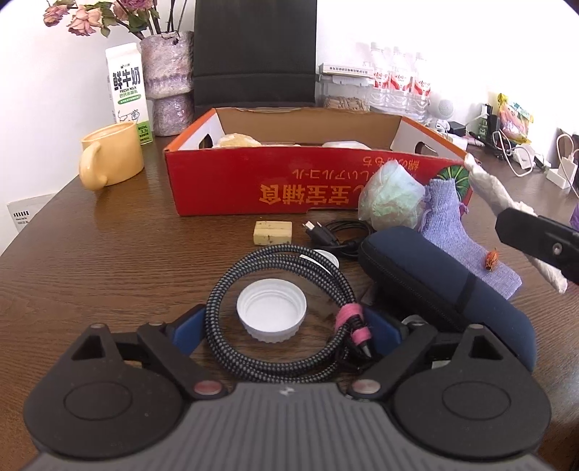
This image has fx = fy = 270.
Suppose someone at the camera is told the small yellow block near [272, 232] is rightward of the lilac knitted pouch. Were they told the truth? no
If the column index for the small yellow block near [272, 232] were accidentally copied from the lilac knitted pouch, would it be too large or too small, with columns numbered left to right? too large
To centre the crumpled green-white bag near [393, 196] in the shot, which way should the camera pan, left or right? right
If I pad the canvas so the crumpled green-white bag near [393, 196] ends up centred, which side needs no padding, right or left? left
